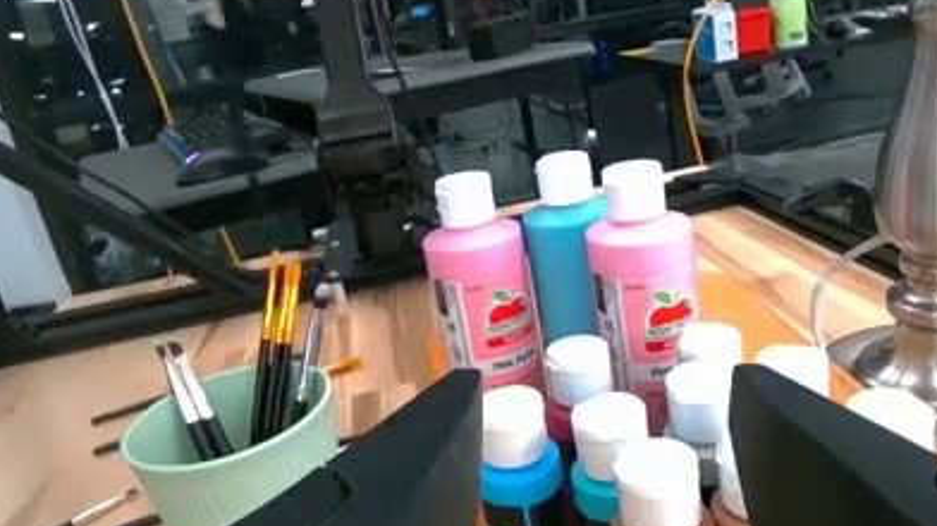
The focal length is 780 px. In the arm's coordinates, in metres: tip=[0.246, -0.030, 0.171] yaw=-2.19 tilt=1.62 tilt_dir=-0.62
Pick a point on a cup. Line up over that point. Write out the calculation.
Cup: pixel (204, 491)
Spot straight below the gripper: below the image
Offset right in the image ~ -0.151 m
Offset up in the image ~ 0.139 m
Image right, in the arm's axes = (cos(yaw), sin(yaw)) = (cos(-2.19), sin(-2.19)) = (-0.580, -0.814)
Image up, in the arm's axes = (-sin(yaw), cos(yaw)) = (0.814, -0.580)
Move = offset right * image right + offset up * image up = -0.151 * (-0.580, -0.814) + 0.139 * (0.814, -0.580) = (0.201, 0.042) m
Goal = tip + move = (0.246, -0.030) + (0.201, 0.042) = (0.447, 0.012) m
Length of the move = sqrt(0.201**2 + 0.042**2) = 0.205 m
Lined up already (within 0.02 m)? 0.205 >= 0.02, so no
